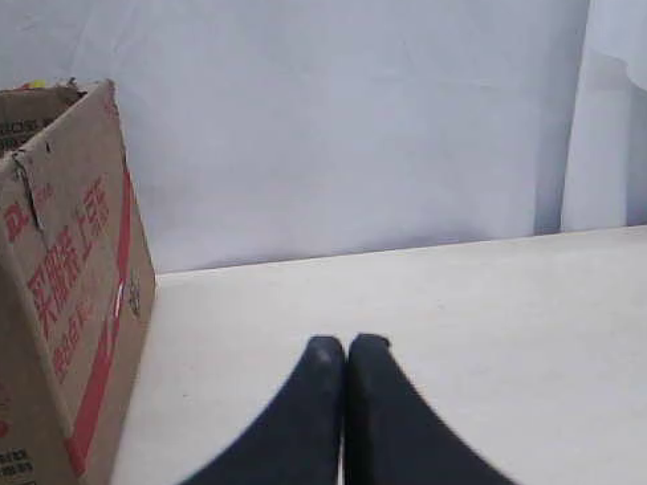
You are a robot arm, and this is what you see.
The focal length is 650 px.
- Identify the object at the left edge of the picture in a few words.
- An open cardboard box
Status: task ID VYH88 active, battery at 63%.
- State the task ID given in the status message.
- The task ID is VYH88.
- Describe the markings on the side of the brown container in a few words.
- Red Chinese characters and a red stripe
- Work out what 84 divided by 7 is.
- 84 divided by 7 is 12.
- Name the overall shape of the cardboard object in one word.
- Rectangular
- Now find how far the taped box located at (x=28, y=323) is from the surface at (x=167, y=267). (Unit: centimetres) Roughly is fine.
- 39 centimetres
